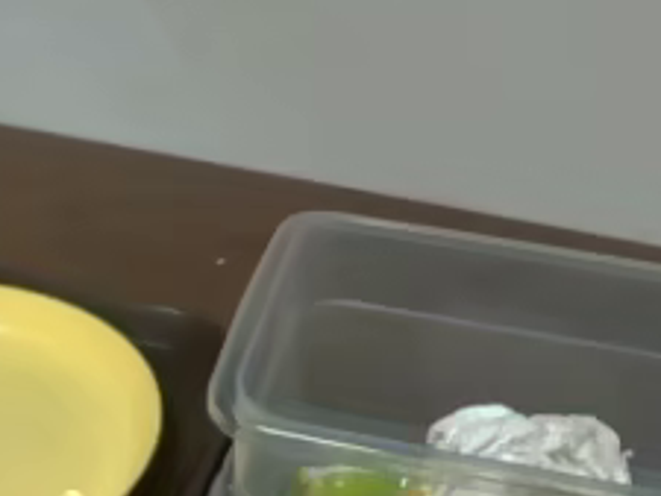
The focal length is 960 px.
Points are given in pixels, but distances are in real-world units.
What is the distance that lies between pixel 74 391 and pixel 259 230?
194 mm

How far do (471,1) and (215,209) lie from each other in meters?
0.194

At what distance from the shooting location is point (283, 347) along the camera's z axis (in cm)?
31.6

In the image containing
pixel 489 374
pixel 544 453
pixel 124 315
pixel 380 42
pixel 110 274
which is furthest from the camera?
pixel 380 42

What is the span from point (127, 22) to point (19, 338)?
10.60 inches

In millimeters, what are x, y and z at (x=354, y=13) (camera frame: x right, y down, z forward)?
(14, -140, 584)

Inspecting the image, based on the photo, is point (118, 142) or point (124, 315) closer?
point (124, 315)

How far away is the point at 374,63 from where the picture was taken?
0.594 meters

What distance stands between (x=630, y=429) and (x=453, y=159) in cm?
28.3

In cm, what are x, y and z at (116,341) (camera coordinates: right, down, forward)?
(-9.1, 4.0, 39.9)

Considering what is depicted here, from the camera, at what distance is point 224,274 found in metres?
0.503

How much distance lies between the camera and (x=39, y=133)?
0.643 meters

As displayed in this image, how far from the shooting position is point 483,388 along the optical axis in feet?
1.180

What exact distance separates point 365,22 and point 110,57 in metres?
0.168

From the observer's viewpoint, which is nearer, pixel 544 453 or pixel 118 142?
pixel 544 453

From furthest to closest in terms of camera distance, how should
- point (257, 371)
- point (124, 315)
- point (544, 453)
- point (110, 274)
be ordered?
point (110, 274) → point (124, 315) → point (544, 453) → point (257, 371)

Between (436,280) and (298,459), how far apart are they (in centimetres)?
11.5

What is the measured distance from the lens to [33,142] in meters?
0.633

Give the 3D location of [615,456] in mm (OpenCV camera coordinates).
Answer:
(98, 72, 326)

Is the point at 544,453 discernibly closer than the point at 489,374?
Yes

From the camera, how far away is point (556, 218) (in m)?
0.617

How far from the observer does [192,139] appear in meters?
0.638

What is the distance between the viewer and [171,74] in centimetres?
62.1
